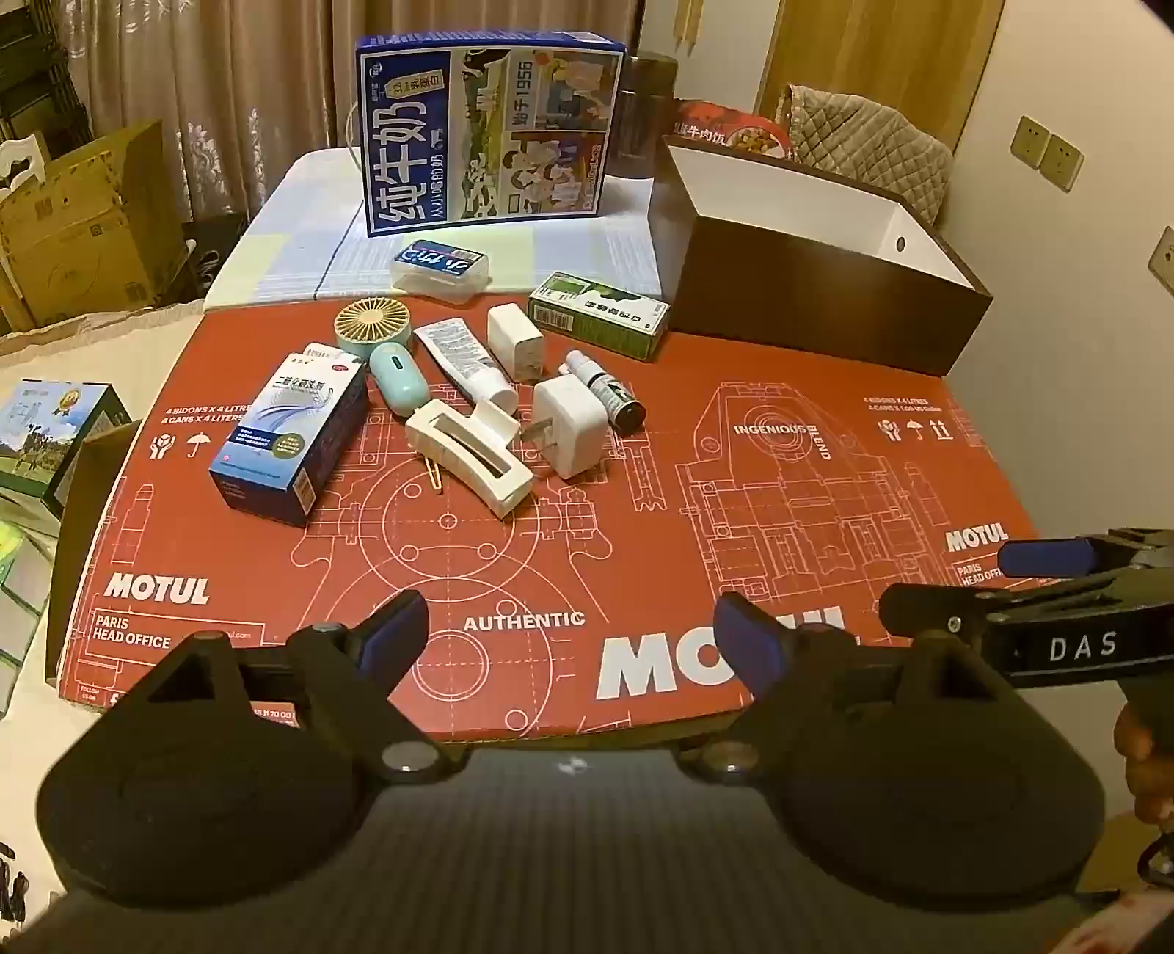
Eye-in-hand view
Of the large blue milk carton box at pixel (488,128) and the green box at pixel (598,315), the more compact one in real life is the green box.
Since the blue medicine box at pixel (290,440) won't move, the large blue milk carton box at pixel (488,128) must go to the left in the image to meet it.
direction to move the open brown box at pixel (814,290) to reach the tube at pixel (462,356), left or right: left
